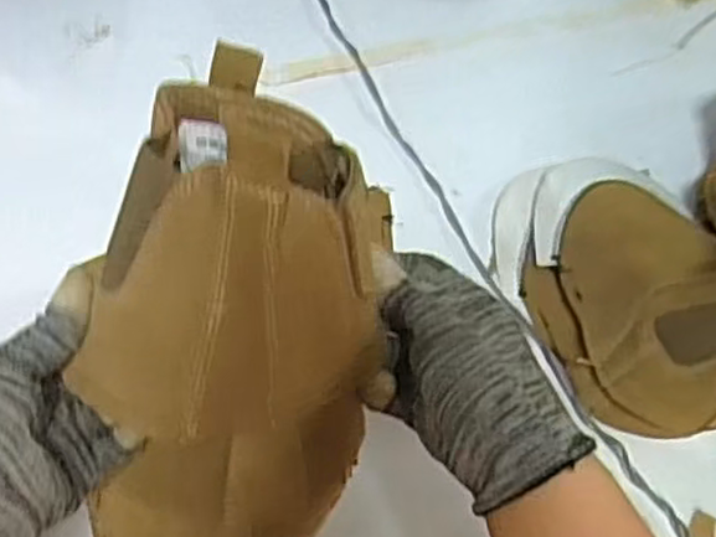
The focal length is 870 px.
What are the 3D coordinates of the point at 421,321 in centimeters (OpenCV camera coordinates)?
(2.6, 2.5, 39.9)

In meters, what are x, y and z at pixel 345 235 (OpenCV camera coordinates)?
(-0.007, -0.013, 0.344)

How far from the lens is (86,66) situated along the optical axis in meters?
0.82

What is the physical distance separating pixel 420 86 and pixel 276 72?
0.14 metres

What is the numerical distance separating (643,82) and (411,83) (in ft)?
0.74

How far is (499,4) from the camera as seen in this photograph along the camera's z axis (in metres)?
0.91

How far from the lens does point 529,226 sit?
74.7 cm

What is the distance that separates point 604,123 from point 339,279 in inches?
21.88

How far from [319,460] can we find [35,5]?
61.8 centimetres

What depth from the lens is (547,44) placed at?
34.47 inches

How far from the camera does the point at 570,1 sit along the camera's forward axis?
925mm

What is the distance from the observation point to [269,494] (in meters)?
0.43

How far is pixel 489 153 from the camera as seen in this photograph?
2.650 ft

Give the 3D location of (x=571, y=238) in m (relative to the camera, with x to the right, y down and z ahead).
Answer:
(0.162, -0.021, 0.716)

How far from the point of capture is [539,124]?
2.735ft

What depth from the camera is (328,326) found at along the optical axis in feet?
1.25

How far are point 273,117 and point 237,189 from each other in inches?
1.62

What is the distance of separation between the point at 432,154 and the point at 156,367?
0.48 metres
